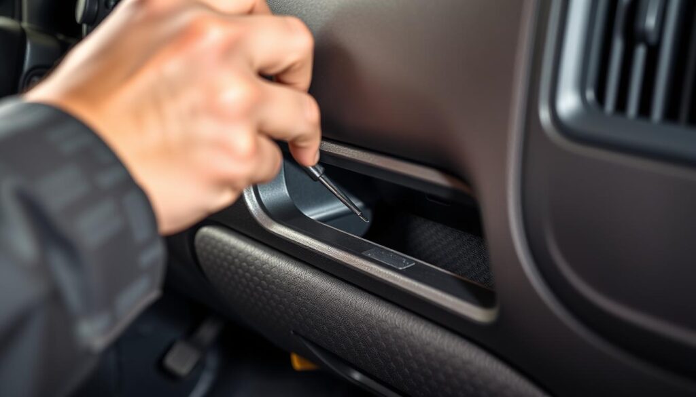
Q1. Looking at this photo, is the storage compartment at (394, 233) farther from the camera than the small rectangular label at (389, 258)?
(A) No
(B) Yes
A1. (B) Yes

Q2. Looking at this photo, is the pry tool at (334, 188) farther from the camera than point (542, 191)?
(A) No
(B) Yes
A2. (B) Yes

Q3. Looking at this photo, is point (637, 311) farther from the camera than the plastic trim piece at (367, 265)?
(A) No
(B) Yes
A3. (A) No

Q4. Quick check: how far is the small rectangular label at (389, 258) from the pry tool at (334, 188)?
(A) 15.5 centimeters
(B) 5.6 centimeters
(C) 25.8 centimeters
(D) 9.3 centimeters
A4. (B) 5.6 centimeters

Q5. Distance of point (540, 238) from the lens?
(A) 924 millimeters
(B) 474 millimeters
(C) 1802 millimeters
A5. (B) 474 millimeters

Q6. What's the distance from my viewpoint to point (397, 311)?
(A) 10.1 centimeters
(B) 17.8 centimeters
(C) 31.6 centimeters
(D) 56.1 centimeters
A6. (D) 56.1 centimeters

